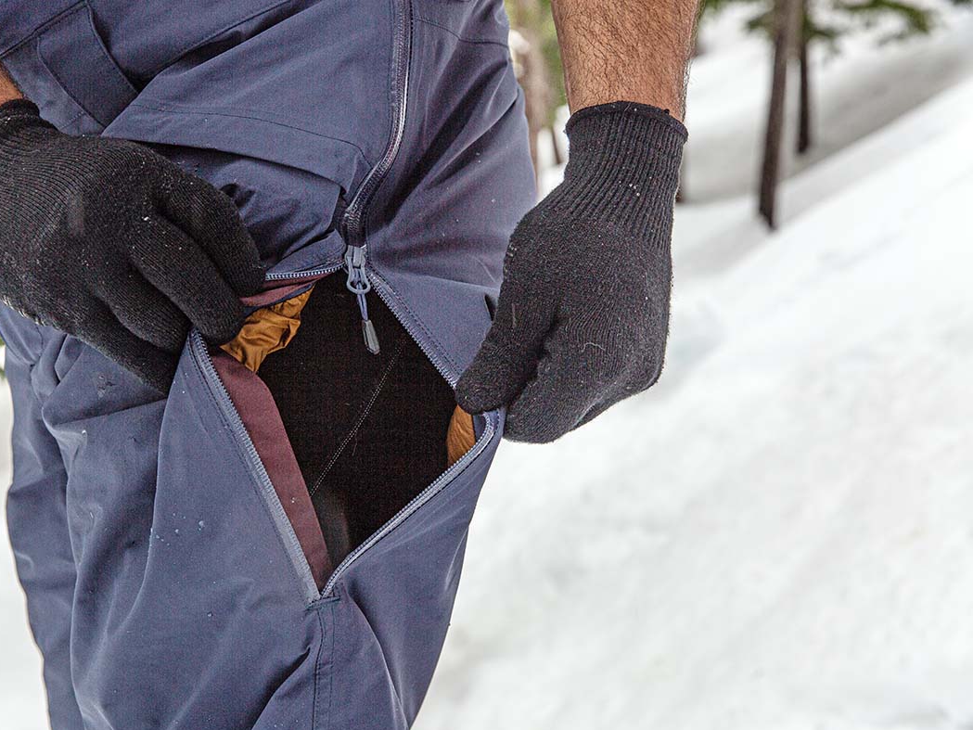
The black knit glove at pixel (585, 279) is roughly 89 mm across.
